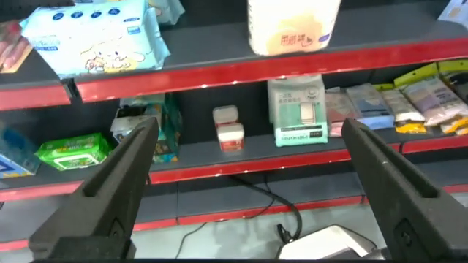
How far into the scene is the teal box located at (296, 99), counting from the camera?
1. 52 centimeters
2. 79 centimeters
=> 2. 79 centimeters
the blue tissue pack located at (95, 39) vs the green wipes pack located at (80, 152), which is further away
1. the blue tissue pack
2. the green wipes pack
=> 2. the green wipes pack
Any idea how wide the teal box located at (296, 99) is?
1. 3 centimeters
2. 10 centimeters
3. 18 centimeters
4. 5 centimeters
=> 3. 18 centimeters
